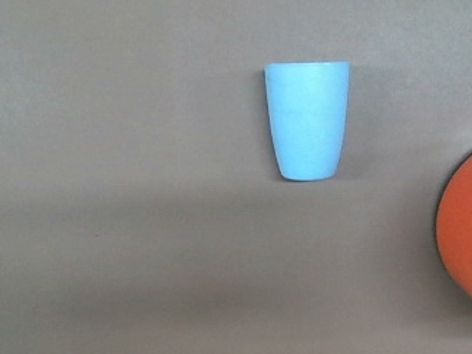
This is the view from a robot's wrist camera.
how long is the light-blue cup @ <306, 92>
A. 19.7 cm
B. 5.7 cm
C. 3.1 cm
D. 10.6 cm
D
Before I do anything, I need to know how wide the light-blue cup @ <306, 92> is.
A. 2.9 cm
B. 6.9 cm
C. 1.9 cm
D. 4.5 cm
B
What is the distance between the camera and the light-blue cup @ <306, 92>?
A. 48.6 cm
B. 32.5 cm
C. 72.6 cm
A
